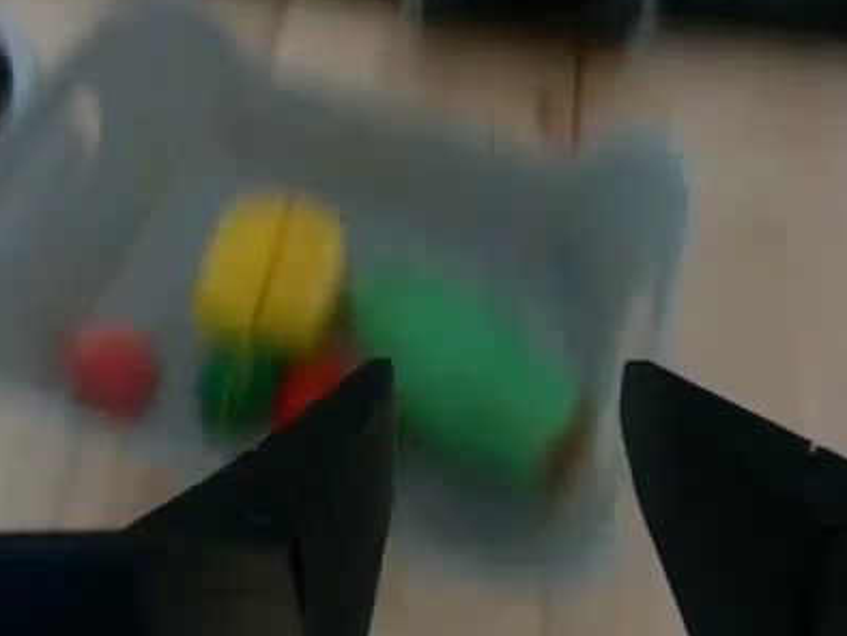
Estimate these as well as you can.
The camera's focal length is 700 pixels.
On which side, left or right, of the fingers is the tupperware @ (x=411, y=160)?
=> left
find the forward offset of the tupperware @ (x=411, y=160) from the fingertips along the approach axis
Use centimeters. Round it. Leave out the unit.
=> 16
